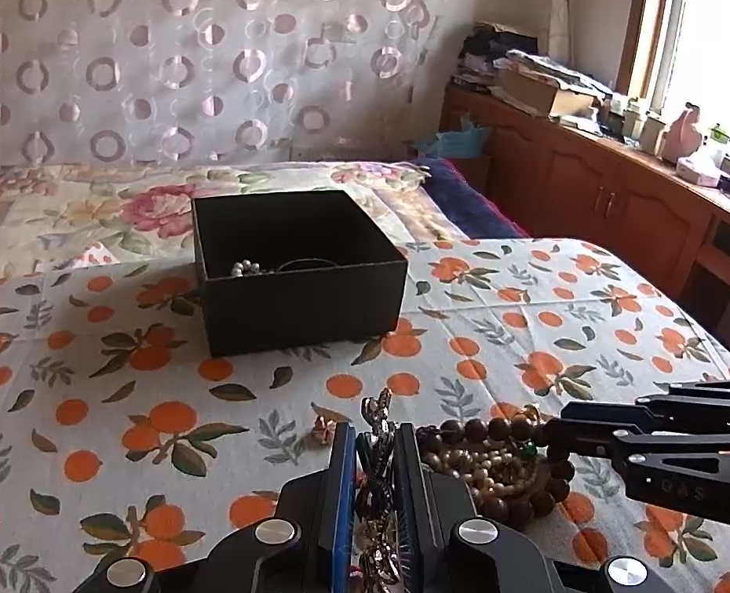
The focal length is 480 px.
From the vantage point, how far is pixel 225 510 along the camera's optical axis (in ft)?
0.66

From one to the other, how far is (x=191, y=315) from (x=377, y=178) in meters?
1.17

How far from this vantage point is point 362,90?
2.09 m

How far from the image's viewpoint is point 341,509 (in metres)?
0.09

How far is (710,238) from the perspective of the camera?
1.11 meters

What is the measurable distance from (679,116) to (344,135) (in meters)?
1.46

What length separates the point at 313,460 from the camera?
23.4 cm

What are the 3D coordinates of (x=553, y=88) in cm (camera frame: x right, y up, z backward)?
(70.9, 79.9, -161.6)

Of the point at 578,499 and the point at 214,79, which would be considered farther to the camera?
the point at 214,79

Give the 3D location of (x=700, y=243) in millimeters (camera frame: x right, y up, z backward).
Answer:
(957, 163, -1136)

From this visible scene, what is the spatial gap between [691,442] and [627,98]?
199.9cm

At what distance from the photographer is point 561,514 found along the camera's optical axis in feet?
0.71

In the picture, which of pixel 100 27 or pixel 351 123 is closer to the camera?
pixel 100 27

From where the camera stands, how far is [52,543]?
0.539ft

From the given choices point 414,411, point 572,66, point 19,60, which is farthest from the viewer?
point 572,66

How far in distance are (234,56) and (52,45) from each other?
0.81 m

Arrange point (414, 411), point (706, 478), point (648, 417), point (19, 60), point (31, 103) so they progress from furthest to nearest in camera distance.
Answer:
1. point (31, 103)
2. point (19, 60)
3. point (414, 411)
4. point (648, 417)
5. point (706, 478)

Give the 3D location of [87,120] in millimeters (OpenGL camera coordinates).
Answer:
(-1184, 763, -1722)

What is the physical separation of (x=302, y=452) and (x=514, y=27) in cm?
246.0

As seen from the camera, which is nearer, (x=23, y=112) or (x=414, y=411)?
(x=414, y=411)

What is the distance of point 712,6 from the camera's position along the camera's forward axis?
1308mm

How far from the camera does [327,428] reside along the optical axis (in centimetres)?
24.9

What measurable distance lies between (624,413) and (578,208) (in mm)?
1546
